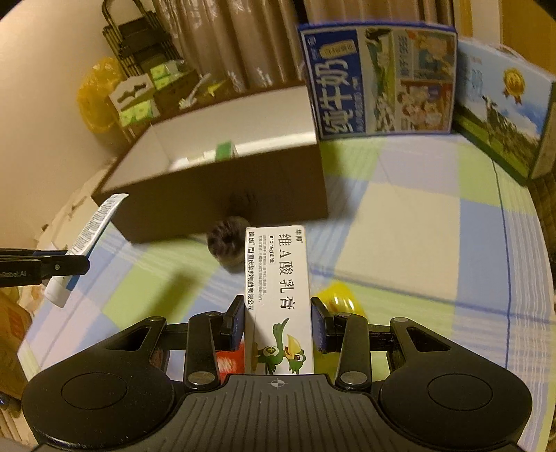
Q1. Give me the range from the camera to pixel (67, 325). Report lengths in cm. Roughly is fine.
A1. 31

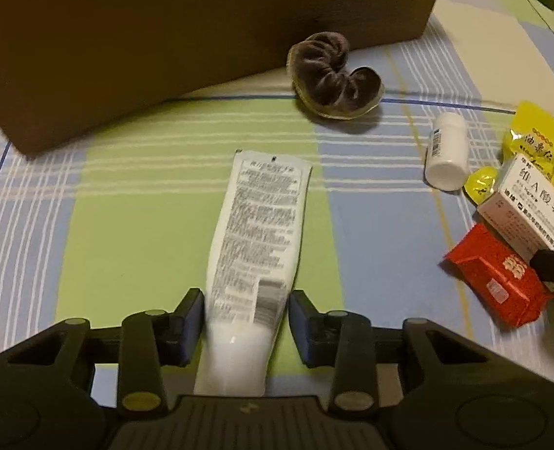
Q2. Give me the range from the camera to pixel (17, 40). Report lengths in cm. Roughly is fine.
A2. 13

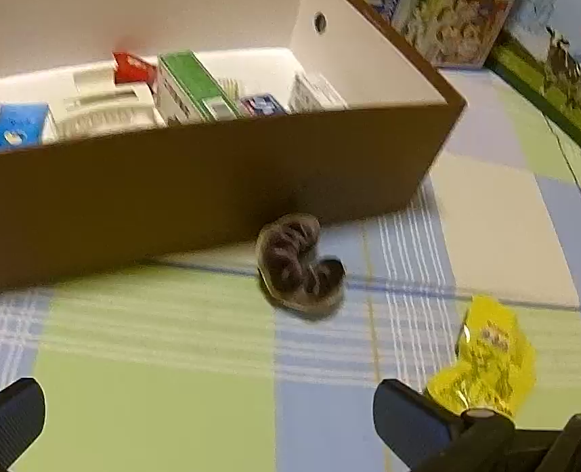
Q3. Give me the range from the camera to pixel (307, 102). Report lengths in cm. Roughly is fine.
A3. 44

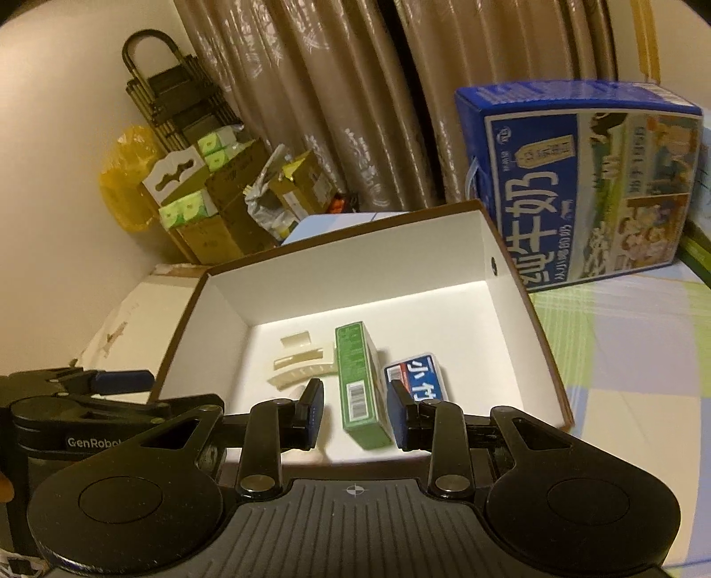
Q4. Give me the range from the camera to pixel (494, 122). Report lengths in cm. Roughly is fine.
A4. 22

